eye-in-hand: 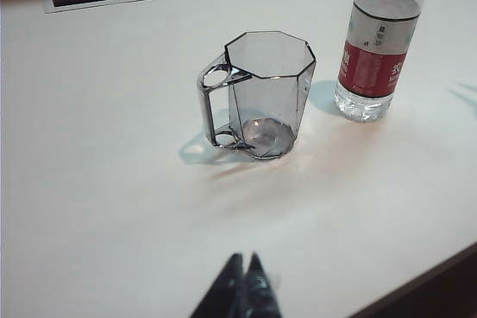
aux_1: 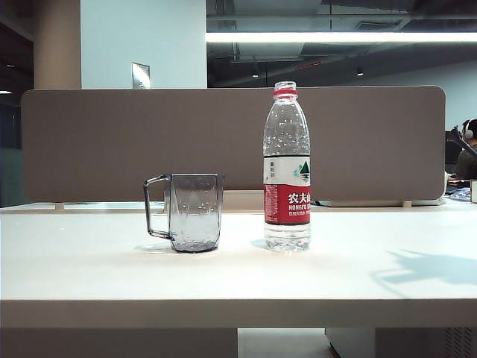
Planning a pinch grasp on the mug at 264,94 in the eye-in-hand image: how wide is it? approx. 0.098 m
